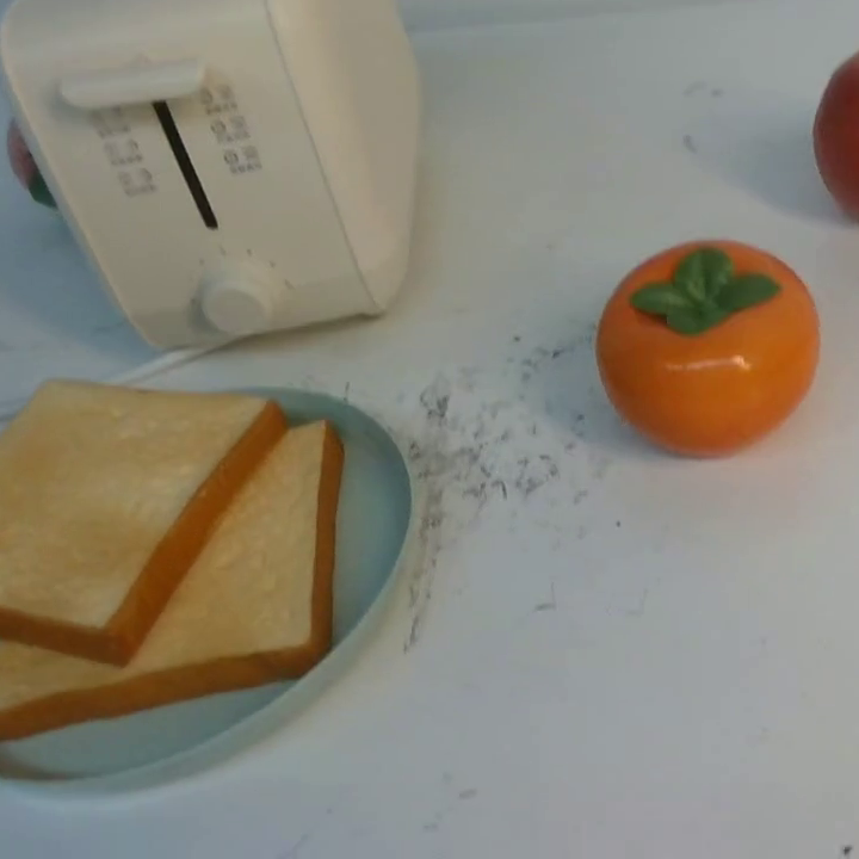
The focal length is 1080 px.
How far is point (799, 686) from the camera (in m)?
0.327
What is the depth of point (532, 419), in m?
0.443
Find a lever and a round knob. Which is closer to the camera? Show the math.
Lever: at (131, 86), depth ≈ 40.1 cm
Round knob: at (239, 300), depth ≈ 45.7 cm
Comparison: 40.1 < 45.7
Closer: lever
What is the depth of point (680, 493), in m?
0.396
